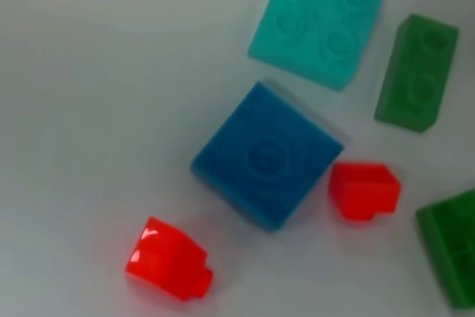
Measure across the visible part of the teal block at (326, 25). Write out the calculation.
Real size ≈ 3.2 cm
Edges: (269, 2), (367, 42)
Size in pixels = √((367 − 269)² + (42 − 2)²) = 106 px
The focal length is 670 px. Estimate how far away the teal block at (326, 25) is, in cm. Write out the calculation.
Distance from the camera = focal length × real size ÷ size in pixels = 670 × 3.2 ÷ 106 = 20.2 cm
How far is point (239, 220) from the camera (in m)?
0.20
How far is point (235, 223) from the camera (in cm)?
20.2
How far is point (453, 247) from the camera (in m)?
0.19
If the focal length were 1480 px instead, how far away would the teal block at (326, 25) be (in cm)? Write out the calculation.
Distance from the camera = focal length × real size ÷ size in pixels = 1480 × 3.2 ÷ 106 = 44.7 cm
